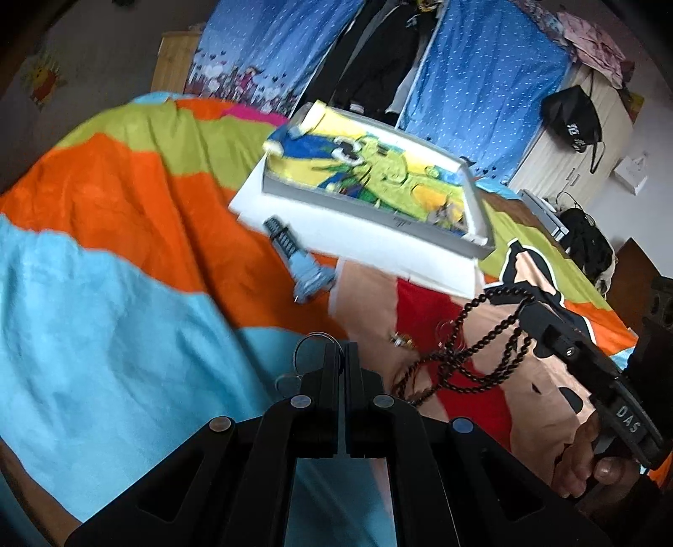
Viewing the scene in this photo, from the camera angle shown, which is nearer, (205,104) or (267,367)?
(267,367)

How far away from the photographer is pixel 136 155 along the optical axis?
24.1 centimetres

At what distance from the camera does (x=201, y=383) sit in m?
0.144

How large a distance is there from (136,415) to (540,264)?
0.732 m

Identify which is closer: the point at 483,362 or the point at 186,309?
the point at 186,309

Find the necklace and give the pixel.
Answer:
[466, 310]

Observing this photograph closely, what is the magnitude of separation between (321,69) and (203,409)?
3.857 feet

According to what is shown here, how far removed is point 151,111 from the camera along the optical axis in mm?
294

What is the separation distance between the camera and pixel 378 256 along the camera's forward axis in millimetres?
322

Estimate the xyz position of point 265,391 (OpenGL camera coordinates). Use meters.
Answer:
(-0.049, -0.073, -0.160)

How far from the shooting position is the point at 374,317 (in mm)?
287

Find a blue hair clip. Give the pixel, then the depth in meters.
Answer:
(301,261), 0.234 meters

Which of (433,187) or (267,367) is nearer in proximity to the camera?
(267,367)

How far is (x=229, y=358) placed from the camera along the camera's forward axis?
161 millimetres

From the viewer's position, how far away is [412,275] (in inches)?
13.16

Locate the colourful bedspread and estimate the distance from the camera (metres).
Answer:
(126, 295), 0.147 metres

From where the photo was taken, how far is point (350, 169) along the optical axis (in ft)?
1.234

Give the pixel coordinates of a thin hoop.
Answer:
(310, 347)

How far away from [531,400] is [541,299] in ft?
0.991

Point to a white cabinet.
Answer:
(562,147)

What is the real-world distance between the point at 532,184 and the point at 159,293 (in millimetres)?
1615

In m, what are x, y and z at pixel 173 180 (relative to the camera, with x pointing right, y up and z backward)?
(-0.212, 0.132, -0.263)
